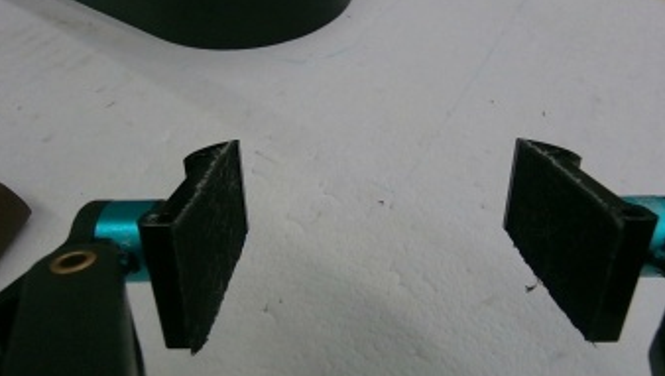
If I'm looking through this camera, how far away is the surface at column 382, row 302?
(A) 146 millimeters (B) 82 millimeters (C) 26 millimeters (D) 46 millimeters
(A) 146 millimeters
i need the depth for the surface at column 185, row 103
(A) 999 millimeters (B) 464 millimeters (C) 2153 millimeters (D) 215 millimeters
(D) 215 millimeters
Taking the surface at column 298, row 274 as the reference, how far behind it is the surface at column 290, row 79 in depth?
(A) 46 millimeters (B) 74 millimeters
(B) 74 millimeters
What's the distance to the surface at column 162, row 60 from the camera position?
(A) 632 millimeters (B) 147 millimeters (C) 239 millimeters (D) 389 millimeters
(C) 239 millimeters
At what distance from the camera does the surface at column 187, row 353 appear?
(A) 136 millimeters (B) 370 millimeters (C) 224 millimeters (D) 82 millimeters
(A) 136 millimeters
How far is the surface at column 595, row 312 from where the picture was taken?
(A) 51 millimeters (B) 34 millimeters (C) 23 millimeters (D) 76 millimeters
(D) 76 millimeters
